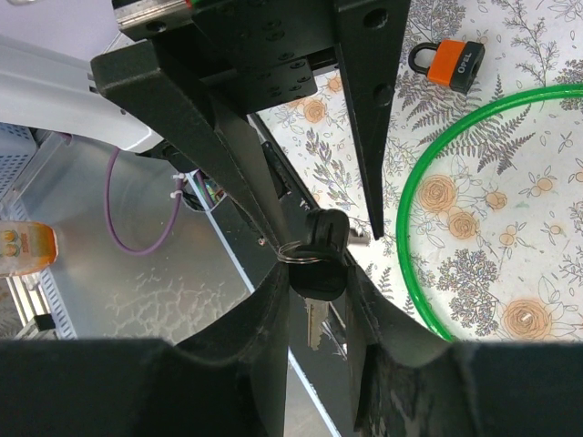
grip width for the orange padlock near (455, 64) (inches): 1.6
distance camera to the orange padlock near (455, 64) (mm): 379
